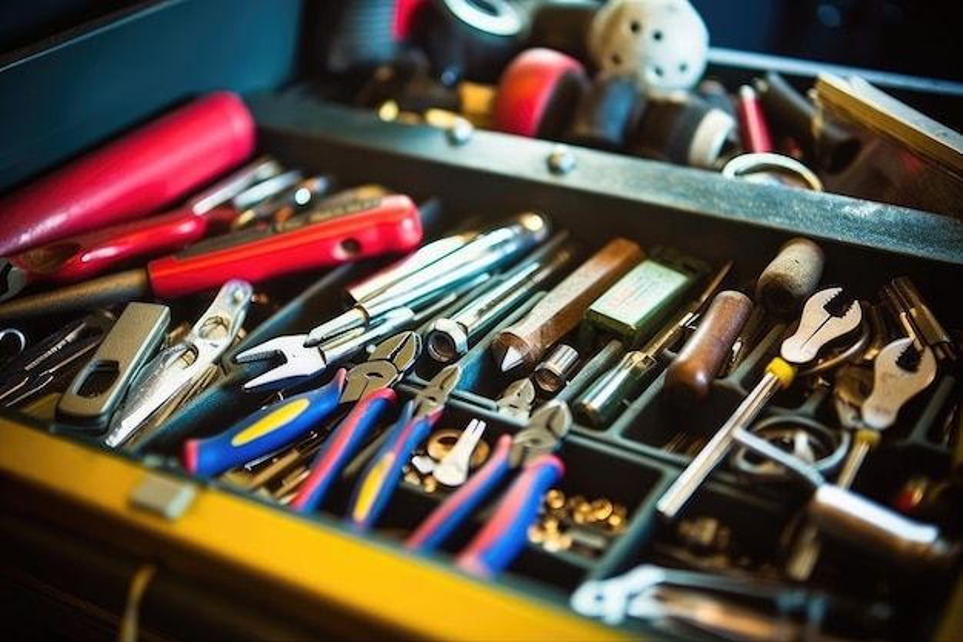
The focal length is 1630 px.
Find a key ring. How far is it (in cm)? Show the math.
Pixel: (796, 444)
Opposite edges: (729, 456), (849, 439)
Apparent size = sqrt((849 - 729)^2 + (456 - 439)^2) = 121 px
Real size: about 6.4 cm
Distance = focal length * real size / apparent size = 1630 * 6.4 / 121 = 86.2 cm
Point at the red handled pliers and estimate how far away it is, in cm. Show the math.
Pixel: (511, 504)
Opposite edges: (456, 564), (568, 407)
Apparent size = sqrt((568 - 456)^2 + (564 - 407)^2) = 193 px
Real size: about 9.9 cm
Distance = focal length * real size / apparent size = 1630 * 9.9 / 193 = 83.6 cm
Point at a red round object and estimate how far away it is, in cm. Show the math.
Pixel: (537, 93)
Opposite edges: (496, 130), (574, 59)
Apparent size = sqrt((574 - 496)^2 + (130 - 59)^2) = 105 px
Real size: about 7.7 cm
Distance = focal length * real size / apparent size = 1630 * 7.7 / 105 = 119.5 cm
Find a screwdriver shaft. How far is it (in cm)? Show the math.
Pixel: (723, 439)
Opposite edges: (662, 514), (786, 362)
Apparent size = sqrt((786 - 662)^2 + (514 - 362)^2) = 196 px
Real size: about 10.5 cm
Distance = focal length * real size / apparent size = 1630 * 10.5 / 196 = 87.3 cm
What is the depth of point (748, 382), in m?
0.92
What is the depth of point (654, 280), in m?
1.01
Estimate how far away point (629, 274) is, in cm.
101.5
